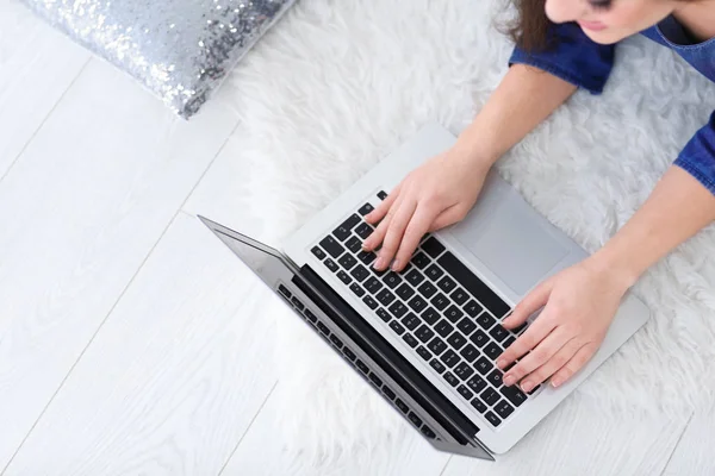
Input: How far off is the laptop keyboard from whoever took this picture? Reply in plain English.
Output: About 1.35m.
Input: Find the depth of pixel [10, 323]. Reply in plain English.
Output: 1.52m.
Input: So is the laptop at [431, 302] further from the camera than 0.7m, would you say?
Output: Yes
